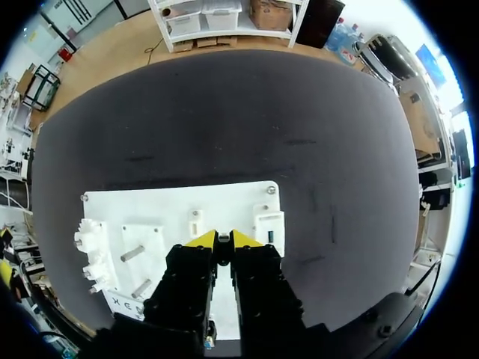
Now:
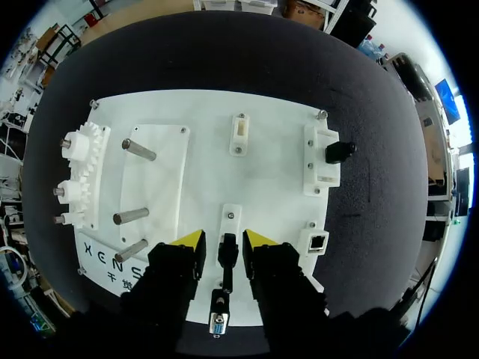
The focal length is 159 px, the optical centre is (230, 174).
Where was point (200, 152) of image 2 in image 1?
[174, 242]
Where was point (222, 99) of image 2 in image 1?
[179, 195]
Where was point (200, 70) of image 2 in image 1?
[158, 161]
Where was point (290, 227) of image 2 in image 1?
hidden
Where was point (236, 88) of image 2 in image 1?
[190, 178]
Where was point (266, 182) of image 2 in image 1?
hidden
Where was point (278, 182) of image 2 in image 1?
hidden
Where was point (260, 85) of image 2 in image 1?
[211, 168]
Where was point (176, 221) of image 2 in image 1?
hidden
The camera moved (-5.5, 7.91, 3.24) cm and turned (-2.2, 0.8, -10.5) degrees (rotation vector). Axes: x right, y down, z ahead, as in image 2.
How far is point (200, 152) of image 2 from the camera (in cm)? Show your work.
In image 1: (174, 242)
Lens distortion: too large to triangulate
Estimated depth ≈ 13.5 cm
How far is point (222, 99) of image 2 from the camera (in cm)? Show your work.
In image 1: (179, 195)
Lens distortion: too large to triangulate
Estimated depth ≈ 14.0 cm
